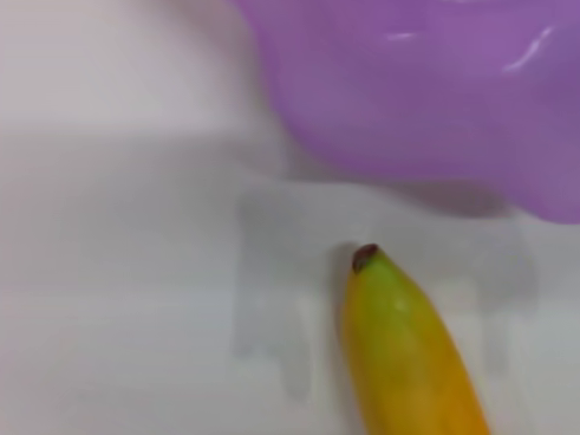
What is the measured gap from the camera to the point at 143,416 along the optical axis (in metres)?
0.24

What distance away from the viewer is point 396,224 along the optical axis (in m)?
0.25

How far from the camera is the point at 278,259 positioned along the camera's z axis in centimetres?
24.8

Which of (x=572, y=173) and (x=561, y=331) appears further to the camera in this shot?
(x=561, y=331)

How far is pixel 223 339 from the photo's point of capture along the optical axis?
0.811ft

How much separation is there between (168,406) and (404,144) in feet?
0.40

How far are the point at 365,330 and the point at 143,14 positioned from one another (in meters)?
0.12

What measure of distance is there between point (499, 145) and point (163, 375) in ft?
0.44

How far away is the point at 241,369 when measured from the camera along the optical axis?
0.815ft

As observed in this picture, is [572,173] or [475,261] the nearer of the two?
[572,173]

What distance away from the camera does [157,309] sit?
243 millimetres

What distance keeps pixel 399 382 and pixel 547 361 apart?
0.244 ft

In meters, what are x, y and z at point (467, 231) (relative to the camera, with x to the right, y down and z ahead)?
(0.064, 0.005, 0.257)

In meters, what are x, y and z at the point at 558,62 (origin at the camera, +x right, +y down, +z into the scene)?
(0.091, -0.053, 0.245)

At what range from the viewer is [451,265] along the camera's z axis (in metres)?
0.26

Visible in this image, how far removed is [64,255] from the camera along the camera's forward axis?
23.9 centimetres

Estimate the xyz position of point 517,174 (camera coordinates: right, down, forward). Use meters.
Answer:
(0.065, -0.012, 0.204)

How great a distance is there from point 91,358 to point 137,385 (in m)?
0.02

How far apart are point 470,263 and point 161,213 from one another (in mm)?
111

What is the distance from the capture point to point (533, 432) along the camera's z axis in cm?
26.4
